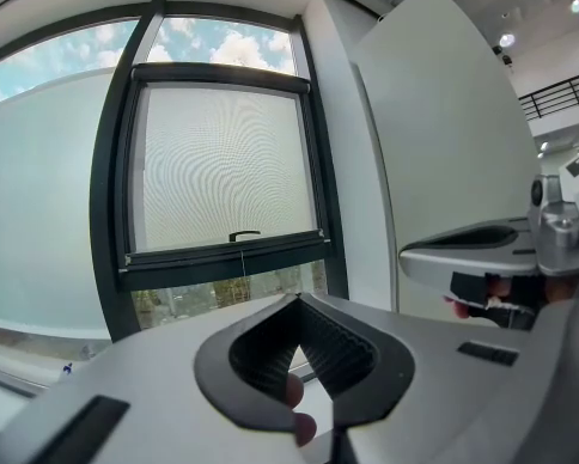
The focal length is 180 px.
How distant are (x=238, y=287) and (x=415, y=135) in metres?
0.858

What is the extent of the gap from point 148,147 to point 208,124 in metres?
0.269

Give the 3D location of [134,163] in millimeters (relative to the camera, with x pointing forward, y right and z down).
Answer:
(558, -613, -252)

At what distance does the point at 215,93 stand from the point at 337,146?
63.0 cm

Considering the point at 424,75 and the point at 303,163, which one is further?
the point at 303,163

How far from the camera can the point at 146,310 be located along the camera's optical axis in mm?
616

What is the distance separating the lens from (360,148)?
63.6cm

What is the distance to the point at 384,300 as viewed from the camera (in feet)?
2.102

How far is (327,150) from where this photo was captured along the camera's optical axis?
796 mm

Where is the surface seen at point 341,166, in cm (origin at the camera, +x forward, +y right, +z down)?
(76.3, 23.5, -29.2)

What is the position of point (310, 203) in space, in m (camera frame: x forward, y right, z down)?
(0.855, 0.100, -0.134)

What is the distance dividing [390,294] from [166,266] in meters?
0.813

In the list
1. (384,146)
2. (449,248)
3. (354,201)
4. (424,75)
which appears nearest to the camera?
(449,248)

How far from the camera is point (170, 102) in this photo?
1.949 ft

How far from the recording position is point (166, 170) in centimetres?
61.6

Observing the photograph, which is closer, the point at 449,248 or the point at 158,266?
the point at 449,248

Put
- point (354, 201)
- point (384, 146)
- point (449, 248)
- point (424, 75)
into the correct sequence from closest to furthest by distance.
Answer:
point (449, 248) < point (424, 75) < point (384, 146) < point (354, 201)

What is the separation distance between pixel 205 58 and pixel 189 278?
103.4cm

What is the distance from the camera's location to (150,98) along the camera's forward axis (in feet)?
1.818

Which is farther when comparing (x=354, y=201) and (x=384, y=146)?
(x=354, y=201)

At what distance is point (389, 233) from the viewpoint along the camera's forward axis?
58.1 centimetres

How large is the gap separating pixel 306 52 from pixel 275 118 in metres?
0.520

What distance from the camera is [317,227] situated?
2.770 feet
